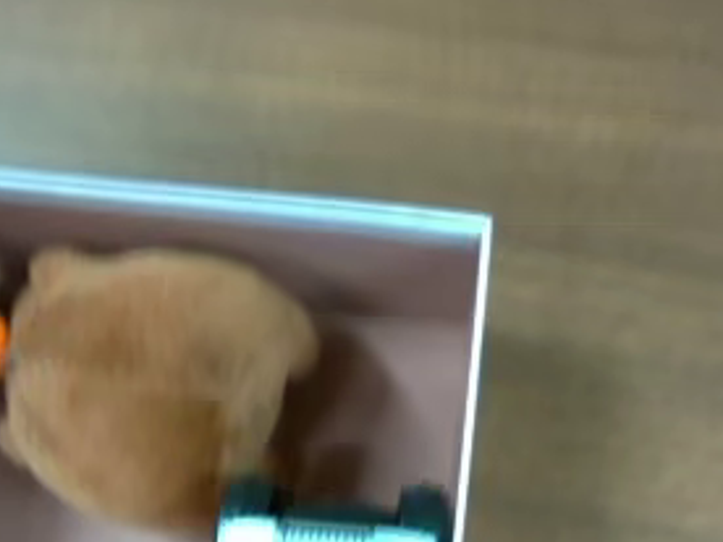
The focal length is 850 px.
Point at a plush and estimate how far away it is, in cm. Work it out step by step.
Position in the image: (163, 341)
Endpoints: (10, 357), (279, 411)
Size in pixels = sqrt((279 - 10)^2 + (411 - 357)^2) = 274 px
Physical size: about 8.8 cm
Depth = focal length * physical size / size in pixels = 850 * 8.8 / 274 = 27.3 cm
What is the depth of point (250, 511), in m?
0.222
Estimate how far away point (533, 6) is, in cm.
36.7
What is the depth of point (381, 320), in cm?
32.8
